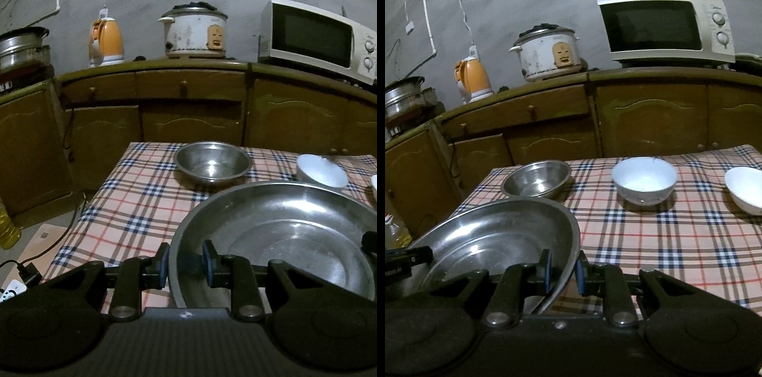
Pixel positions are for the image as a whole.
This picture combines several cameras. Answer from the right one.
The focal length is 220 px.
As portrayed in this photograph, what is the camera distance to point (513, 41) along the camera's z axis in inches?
39.88

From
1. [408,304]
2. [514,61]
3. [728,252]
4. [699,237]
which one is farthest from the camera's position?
[514,61]

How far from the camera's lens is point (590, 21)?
870 mm

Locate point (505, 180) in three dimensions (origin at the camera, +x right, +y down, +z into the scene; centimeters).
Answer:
(-16.2, -2.0, 50.4)

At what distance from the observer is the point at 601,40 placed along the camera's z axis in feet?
3.002

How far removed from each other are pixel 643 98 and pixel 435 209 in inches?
44.48

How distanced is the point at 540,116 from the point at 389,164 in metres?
0.822

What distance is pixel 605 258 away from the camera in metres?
0.318

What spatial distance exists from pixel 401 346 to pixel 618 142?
0.734 meters

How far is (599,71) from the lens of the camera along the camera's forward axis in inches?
24.04

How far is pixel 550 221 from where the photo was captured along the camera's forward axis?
0.622 ft

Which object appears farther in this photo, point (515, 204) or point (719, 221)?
point (719, 221)

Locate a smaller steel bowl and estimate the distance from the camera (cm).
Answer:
(537, 180), 53.3 cm

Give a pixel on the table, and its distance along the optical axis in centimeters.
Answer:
(675, 246), 30.9 centimeters

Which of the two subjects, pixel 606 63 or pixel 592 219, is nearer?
pixel 592 219

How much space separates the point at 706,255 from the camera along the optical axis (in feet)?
0.910

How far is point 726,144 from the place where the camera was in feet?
1.917

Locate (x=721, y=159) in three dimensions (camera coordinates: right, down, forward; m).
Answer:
(0.416, -0.090, 0.500)

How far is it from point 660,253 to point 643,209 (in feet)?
0.362

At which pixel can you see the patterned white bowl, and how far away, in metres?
[644,180], 0.434 metres
